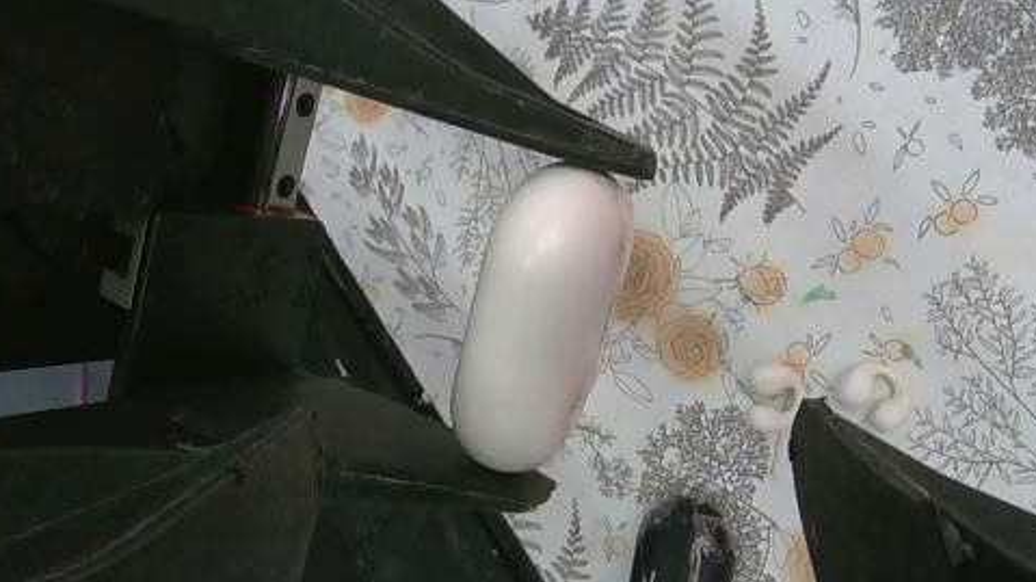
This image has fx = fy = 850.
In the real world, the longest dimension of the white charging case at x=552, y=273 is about 6cm.
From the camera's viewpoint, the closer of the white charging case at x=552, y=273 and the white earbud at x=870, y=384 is the white charging case.
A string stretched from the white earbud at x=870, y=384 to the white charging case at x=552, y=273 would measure 21cm.
